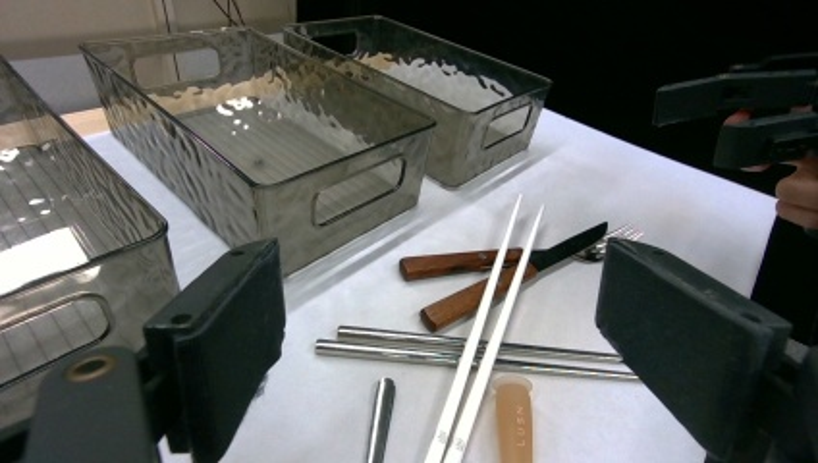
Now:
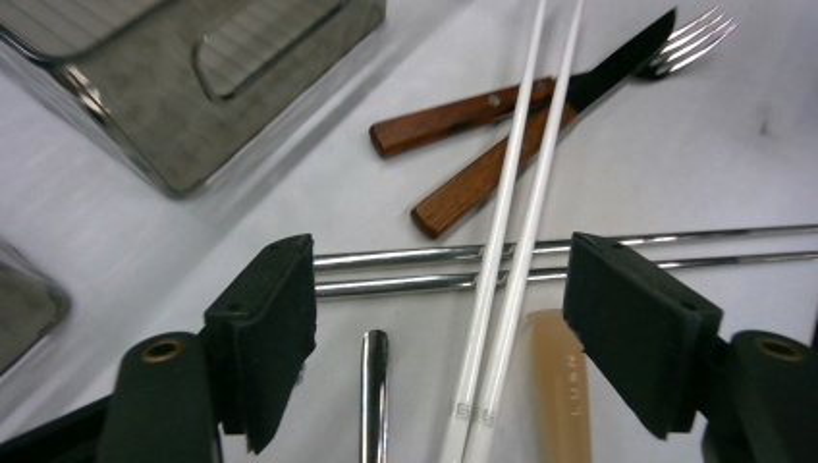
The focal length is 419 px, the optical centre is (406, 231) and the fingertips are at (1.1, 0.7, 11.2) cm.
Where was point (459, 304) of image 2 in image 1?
[447, 374]
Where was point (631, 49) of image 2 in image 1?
[577, 240]
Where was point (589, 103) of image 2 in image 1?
[546, 266]
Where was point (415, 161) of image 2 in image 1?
[427, 285]
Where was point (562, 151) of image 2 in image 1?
[527, 293]
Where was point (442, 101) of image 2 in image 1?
[448, 252]
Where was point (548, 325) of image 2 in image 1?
[507, 393]
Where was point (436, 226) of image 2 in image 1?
[436, 321]
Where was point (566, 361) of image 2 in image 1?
[516, 410]
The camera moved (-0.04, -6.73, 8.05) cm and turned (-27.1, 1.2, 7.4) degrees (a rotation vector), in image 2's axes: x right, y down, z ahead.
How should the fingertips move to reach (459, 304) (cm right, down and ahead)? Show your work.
Same point in image 1: (447, 374)
Lens distortion: small
Without the rotation = (447, 374) rotated by (27.1, -1.2, -7.4) degrees = (441, 165)
Disparity in y = 165 - 304 = -139 px
Pixels from centre = 165 - 231 = -66 px
Depth = (focal length · move down - pixels from centre · move ahead) / disparity = (419 · (-6.73) - (-66) · 8.05) / (-139) = (-2819.87 - (-531.3)) / (-139) = -2288.57 / (-139) = 16.5 cm
Right of the camera = (x - centre x) · depth / focal length = (459 - 406) · 16.5 / 419 = 2.1 cm
Down from the camera = (y - centre y) · depth / focal length = (304 - 231) · 16.5 / 419 = 2.9 cm
Offset = (right, down, depth) - fingertips = (2.1, 2.9, 16.5) - (1.1, 0.7, 11.2) = (1.0, 2.2, 5.3) cm
Between the fingers? no
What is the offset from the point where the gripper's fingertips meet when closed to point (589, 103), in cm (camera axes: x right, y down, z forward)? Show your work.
Same point in image 1: (546, 266)
Lens distortion: small
Without the rotation = (546, 266) rotated by (27.1, -1.2, -7.4) degrees = (538, 40)
Disparity in y = 40 - 103 = -63 px
Pixels from centre = 40 - 231 = -191 px
Depth = (focal length · move down - pixels from centre · move ahead) / disparity = (419 · (-6.73) - (-191) · 8.05) / (-63) = (-2819.87 - (-1537.55)) / (-63) = -1282.32 / (-63) = 20.4 cm
Right of the camera = (x - centre x) · depth / focal length = (589 - 406) · 20.4 / 419 = 8.9 cm
Down from the camera = (y - centre y) · depth / focal length = (103 - 231) · 20.4 / 419 = -6.2 cm
Offset = (right, down, depth) - fingertips = (8.9, -6.2, 20.4) - (1.1, 0.7, 11.2) = (7.8, -6.9, 9.2) cm
Between the fingers? no
